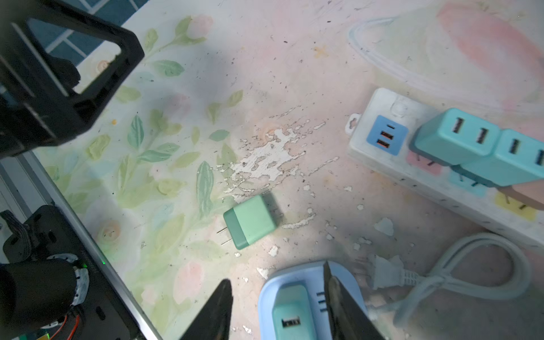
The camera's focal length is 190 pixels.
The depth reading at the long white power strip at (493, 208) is 7.1 in.
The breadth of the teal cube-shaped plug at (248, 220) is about 1.8 in.
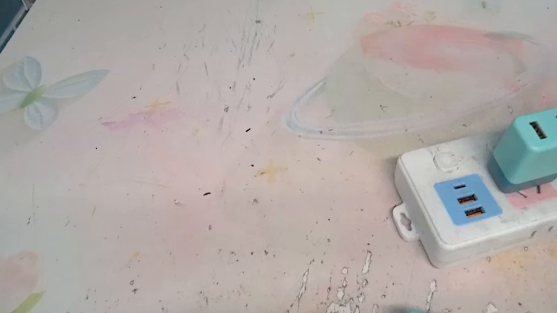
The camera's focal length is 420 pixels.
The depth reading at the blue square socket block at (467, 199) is 11.1 in.
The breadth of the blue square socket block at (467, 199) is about 1.3 in.
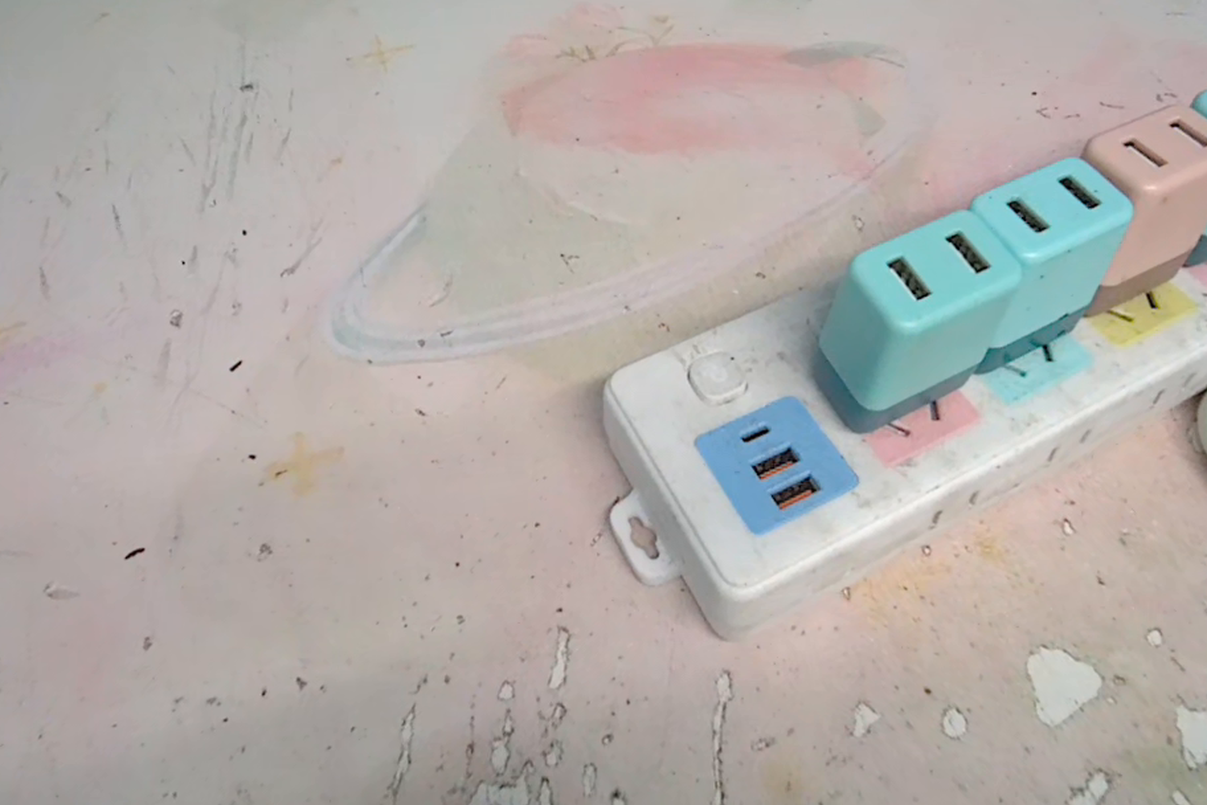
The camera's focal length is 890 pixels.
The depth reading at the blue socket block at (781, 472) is 9.7 in.
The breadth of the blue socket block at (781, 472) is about 1.3 in.
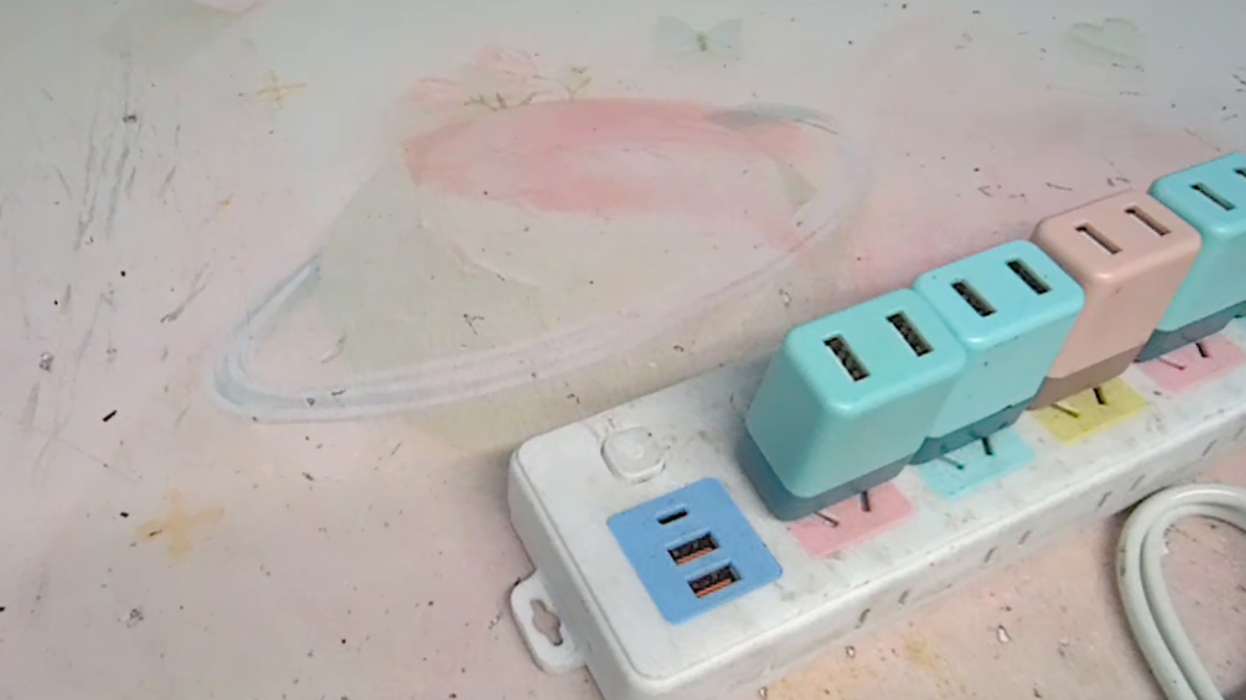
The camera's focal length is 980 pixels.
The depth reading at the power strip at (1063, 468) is 10.7 in.
